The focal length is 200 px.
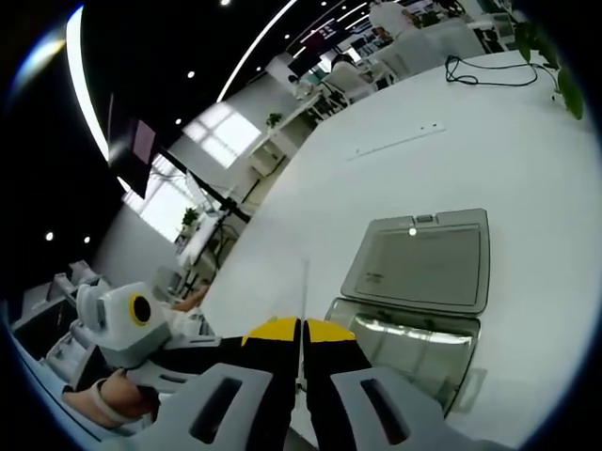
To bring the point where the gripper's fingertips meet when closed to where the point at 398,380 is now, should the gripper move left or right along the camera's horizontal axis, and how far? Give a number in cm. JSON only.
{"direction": "right", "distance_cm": 3.0}

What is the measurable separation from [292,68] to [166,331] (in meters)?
4.025

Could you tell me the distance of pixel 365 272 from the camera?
231 mm

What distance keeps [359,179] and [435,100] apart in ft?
1.186

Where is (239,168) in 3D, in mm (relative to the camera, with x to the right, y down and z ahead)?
(-1567, -1541, 4676)

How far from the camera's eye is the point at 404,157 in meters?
0.345

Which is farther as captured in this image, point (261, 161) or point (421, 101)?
point (261, 161)

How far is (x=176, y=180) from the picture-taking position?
3891mm

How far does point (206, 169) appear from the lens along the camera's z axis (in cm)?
427.0

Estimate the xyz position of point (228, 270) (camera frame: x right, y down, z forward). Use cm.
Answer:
(-26.1, 14.3, 66.2)

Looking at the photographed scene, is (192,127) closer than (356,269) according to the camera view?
No

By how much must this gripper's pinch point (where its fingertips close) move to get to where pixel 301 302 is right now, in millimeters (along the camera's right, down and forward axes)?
(-4, 58, 189)

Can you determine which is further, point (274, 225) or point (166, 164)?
point (166, 164)

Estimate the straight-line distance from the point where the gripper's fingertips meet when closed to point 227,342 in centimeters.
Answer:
9.0

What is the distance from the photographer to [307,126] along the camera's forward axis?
3.848 meters

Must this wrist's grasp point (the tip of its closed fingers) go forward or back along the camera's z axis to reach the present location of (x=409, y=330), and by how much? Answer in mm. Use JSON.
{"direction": "forward", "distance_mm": 43}

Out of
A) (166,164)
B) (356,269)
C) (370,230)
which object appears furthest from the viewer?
(166,164)

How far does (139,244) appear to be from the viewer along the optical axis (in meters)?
3.381

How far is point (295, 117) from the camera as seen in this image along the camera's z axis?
3707 mm

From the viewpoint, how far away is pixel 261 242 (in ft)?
1.941

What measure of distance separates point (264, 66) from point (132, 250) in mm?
5904

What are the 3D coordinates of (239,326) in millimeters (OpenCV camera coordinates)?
(-141, 219, 397)

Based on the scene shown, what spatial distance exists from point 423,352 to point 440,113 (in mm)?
497

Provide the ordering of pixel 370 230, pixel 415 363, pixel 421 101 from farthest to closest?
pixel 421 101, pixel 370 230, pixel 415 363

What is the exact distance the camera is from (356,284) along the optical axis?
0.227 m

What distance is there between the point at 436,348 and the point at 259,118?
5847 millimetres

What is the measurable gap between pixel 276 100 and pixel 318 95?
8.341 feet
